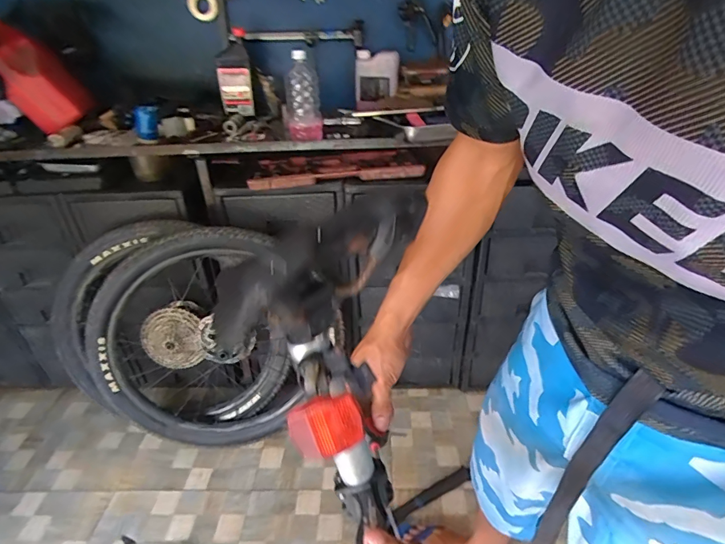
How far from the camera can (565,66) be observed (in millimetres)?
221

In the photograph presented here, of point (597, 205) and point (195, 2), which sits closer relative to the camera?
point (597, 205)

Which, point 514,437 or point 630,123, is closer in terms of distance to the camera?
point 630,123

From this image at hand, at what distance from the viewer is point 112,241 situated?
3.785 feet

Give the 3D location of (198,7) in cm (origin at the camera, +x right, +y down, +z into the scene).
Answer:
(-48.6, -78.2, 124.2)

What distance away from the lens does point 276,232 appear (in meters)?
1.150

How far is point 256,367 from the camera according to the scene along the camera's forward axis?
138.9cm

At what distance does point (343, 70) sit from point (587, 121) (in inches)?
47.18

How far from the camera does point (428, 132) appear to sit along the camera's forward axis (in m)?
0.951

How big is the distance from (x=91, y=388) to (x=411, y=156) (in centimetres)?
117.8

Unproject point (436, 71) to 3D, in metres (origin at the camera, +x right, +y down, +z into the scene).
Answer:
(0.216, -0.590, 1.244)

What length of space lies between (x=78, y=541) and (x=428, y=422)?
3.289ft

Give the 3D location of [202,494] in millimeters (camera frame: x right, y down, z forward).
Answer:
(-450, 622, 1206)

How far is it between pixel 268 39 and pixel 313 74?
29.2 centimetres

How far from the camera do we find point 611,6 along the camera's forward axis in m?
0.189

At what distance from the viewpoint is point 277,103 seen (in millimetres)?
1350

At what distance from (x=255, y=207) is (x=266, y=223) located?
5.7cm

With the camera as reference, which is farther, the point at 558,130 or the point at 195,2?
the point at 195,2

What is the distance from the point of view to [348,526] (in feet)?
3.606

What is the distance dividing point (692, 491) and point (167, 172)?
47.93 inches

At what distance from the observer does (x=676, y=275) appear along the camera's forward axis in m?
0.242

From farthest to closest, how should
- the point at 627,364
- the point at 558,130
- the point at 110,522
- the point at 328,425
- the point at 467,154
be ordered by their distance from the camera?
the point at 110,522, the point at 467,154, the point at 627,364, the point at 328,425, the point at 558,130

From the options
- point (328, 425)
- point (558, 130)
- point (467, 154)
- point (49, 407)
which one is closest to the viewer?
point (558, 130)
